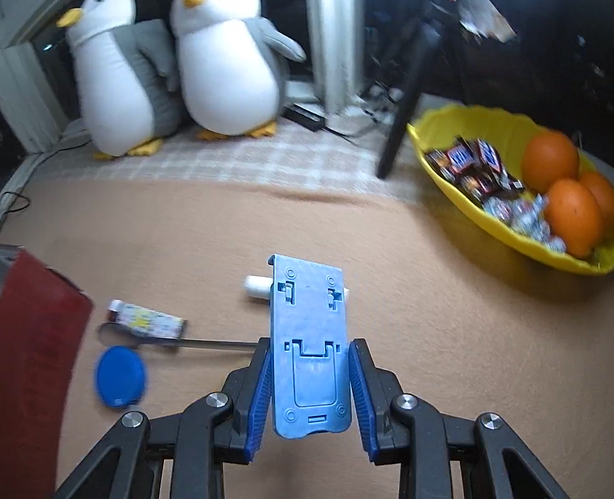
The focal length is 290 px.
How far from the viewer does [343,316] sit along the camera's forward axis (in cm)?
12.3

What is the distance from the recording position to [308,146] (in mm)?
311

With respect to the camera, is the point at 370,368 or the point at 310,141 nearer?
the point at 370,368

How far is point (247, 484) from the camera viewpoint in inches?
5.38

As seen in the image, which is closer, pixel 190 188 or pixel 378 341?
pixel 378 341

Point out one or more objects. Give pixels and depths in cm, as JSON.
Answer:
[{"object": "yellow bowl", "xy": [518, 242], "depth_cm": 16.9}, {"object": "blue lid", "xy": [120, 377], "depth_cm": 16.9}, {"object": "spoon", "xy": [199, 345], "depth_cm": 18.9}, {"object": "patterned tube", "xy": [148, 319], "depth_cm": 19.7}]

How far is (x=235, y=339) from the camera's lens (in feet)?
0.64

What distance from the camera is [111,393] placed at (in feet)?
0.53

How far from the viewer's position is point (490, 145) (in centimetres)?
24.0

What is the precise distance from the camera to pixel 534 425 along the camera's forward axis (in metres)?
0.13

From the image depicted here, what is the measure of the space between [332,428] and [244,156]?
291 millimetres

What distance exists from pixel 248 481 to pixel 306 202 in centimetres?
23.0

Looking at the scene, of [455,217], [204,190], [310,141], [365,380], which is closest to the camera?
[365,380]

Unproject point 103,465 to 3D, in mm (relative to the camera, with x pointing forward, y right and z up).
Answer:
(43, -53, -53)

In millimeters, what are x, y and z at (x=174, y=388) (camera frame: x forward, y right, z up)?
(176, -99, -100)

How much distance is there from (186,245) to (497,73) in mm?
438

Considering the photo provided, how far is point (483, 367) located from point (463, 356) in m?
0.02

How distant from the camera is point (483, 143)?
243 millimetres
